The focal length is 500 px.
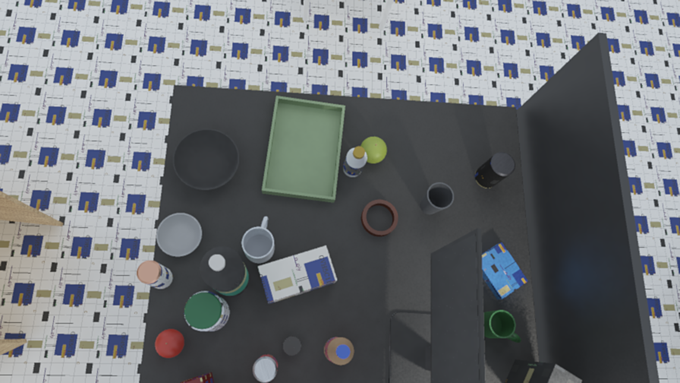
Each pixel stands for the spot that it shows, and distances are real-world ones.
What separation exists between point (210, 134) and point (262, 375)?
624 mm

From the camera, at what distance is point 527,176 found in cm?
144.8

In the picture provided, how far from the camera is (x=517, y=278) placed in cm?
131.4

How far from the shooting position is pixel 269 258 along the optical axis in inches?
50.27

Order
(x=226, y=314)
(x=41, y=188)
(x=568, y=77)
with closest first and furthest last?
(x=226, y=314)
(x=568, y=77)
(x=41, y=188)

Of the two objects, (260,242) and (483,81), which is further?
(483,81)

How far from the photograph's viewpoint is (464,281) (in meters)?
0.995

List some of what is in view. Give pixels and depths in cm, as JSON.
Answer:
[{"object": "jar", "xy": [206, 311], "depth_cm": 109.0}, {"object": "mug", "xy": [259, 243], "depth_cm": 129.2}, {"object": "bottle", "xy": [338, 350], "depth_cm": 110.0}]

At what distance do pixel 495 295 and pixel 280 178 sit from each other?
0.651m

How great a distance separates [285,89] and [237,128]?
1.017 m

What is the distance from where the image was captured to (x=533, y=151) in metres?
1.419

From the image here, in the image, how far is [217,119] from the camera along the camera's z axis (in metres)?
1.376

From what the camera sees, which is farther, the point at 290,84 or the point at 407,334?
the point at 290,84

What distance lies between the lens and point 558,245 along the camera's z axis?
1271 millimetres

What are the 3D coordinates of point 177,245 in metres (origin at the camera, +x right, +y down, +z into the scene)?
(-0.410, 0.137, 1.267)

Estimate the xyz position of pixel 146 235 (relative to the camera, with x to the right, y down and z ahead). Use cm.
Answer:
(-80.7, 18.2, 209.2)

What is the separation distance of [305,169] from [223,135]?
234mm

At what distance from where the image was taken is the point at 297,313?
1.259 meters
